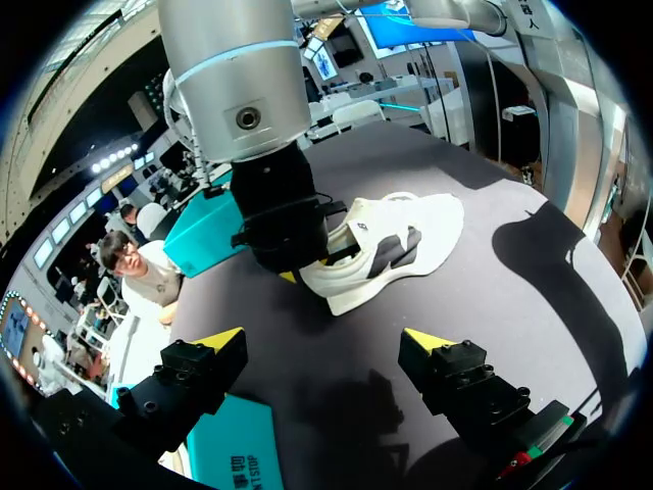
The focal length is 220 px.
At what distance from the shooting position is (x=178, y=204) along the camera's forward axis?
78.25 inches

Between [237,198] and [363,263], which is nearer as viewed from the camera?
[237,198]

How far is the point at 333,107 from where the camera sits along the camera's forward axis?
72.00 inches

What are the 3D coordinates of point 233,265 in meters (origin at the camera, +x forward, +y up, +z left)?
(0.531, -0.041, 0.240)

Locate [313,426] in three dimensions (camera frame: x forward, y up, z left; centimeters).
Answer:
(20.9, -22.6, 1.4)

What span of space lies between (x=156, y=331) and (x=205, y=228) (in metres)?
1.007

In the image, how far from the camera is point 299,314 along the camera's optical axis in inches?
13.73

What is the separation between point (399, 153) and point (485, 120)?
162.3 centimetres

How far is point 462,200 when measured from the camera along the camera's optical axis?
14.61 inches

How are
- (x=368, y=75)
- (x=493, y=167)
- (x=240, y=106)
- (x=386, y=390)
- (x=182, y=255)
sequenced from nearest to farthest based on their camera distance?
(x=240, y=106), (x=386, y=390), (x=493, y=167), (x=182, y=255), (x=368, y=75)

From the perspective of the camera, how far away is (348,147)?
2.646ft

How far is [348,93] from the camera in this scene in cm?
176.2

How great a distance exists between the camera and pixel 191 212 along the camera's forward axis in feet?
2.320

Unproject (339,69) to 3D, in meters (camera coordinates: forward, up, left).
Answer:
(4.745, 5.342, -0.437)

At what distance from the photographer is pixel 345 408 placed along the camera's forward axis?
215 millimetres

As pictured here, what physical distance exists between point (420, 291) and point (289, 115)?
27.8 centimetres

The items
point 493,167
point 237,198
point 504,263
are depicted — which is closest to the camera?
point 237,198

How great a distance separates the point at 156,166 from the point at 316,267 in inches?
268.91

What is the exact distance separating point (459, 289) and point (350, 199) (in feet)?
1.139

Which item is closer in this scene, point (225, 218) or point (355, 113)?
point (225, 218)

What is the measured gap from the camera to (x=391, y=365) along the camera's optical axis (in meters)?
0.235

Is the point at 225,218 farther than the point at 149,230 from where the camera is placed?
No

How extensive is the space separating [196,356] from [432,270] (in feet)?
1.041
